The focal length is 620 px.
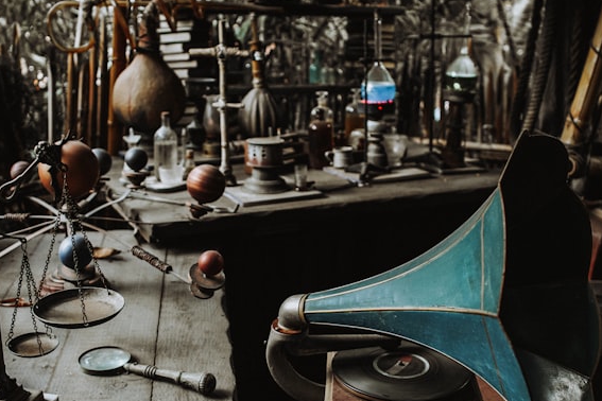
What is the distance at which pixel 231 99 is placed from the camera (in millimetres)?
4223

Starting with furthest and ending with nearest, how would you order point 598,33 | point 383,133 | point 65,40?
point 65,40 → point 383,133 → point 598,33

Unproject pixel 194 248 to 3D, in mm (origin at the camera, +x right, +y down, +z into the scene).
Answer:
(-480, 220, 2797)

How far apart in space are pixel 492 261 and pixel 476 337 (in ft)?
0.55

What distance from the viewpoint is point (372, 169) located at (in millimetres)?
3596

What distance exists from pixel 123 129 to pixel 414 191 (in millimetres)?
2050

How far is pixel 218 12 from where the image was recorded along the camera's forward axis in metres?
3.88

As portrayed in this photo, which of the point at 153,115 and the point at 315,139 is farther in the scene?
the point at 315,139

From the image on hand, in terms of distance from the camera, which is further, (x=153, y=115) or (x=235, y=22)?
(x=235, y=22)

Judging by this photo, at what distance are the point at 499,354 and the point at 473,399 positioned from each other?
0.30 metres

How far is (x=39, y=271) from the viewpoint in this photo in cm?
236

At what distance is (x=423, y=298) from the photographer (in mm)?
1419

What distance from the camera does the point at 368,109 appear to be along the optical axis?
13.9 ft

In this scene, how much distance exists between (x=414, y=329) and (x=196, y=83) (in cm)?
311

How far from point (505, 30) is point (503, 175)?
6.46 metres

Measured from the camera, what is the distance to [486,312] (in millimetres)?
1264

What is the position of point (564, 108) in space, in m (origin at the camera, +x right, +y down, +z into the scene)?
(1.31, -0.45, 3.11)

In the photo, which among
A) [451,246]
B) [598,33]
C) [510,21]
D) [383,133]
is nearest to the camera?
[451,246]

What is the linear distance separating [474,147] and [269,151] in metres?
1.75

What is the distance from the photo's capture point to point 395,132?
4.60 meters

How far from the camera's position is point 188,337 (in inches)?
74.7

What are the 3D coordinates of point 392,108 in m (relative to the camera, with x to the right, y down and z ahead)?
(0.66, -0.66, 4.49)

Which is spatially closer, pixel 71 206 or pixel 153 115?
pixel 71 206
